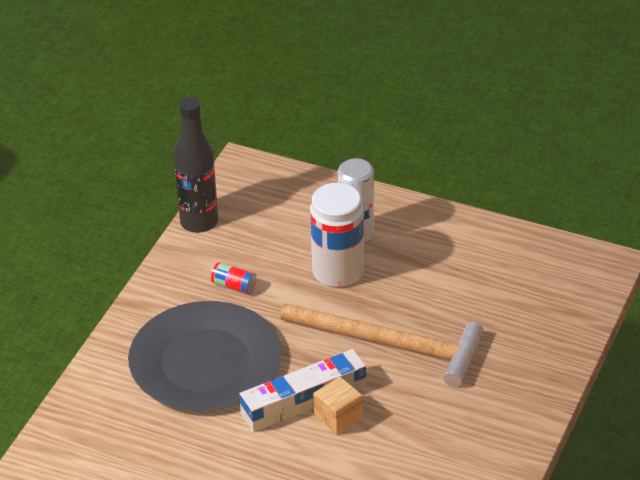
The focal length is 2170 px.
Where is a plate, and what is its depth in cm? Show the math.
Pixel: (204, 355)
Edges: (128, 355), (280, 355)
Size in pixels = 280 - 128 = 152 px
True size: about 22.0 cm
Distance = focal length * true size / size in pixels = 2170 * 22.0 / 152 = 314.1 cm
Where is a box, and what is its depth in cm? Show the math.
Pixel: (298, 390)
Edges: (241, 414), (364, 365)
Size in pixels = sqrt((364 - 241)^2 + (414 - 365)^2) = 132 px
True size: about 18.6 cm
Distance = focal length * true size / size in pixels = 2170 * 18.6 / 132 = 305.8 cm
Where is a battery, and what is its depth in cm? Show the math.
Pixel: (233, 278)
Edges: (212, 271), (254, 284)
Size in pixels = sqrt((254 - 212)^2 + (284 - 271)^2) = 44 px
True size: about 6.6 cm
Distance = focal length * true size / size in pixels = 2170 * 6.6 / 44 = 325.5 cm
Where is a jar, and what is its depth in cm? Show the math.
Pixel: (337, 234)
Edges: (337, 183), (337, 286)
Size in pixels = 286 - 183 = 103 px
True size: about 15.9 cm
Distance = focal length * true size / size in pixels = 2170 * 15.9 / 103 = 335.0 cm
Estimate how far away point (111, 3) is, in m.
4.93
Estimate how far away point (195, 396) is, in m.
3.07
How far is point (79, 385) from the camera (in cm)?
310.8
